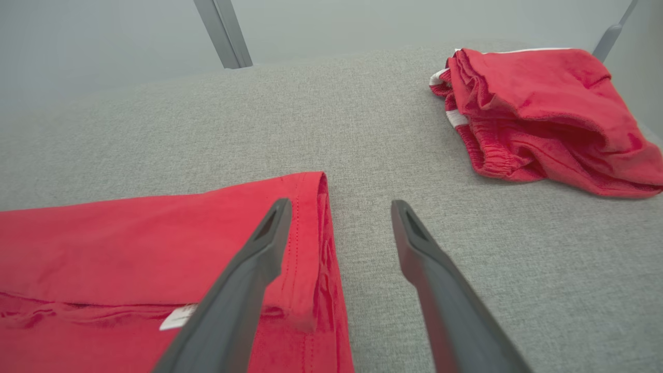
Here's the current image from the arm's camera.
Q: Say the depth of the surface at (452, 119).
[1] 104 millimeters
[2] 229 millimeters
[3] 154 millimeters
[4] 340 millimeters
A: [2] 229 millimeters
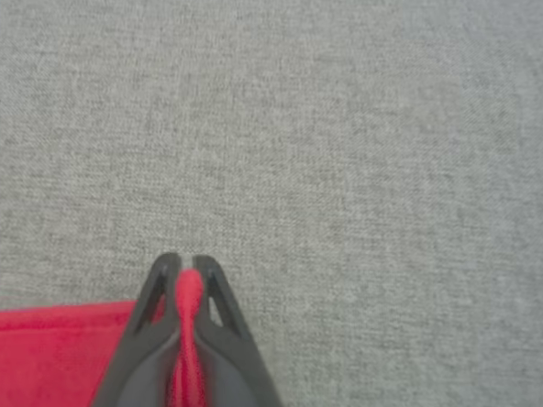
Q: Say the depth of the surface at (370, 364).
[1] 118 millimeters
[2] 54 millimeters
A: [1] 118 millimeters
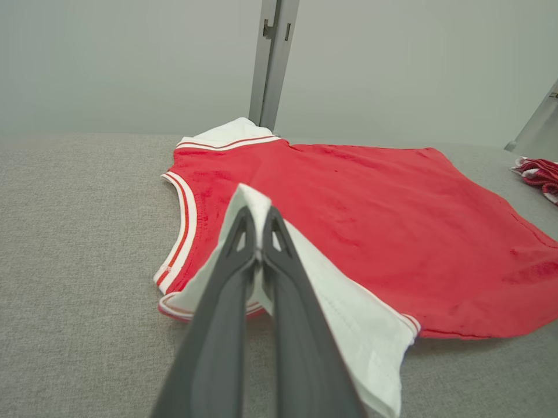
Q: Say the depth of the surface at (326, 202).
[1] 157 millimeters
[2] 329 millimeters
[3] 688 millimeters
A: [2] 329 millimeters
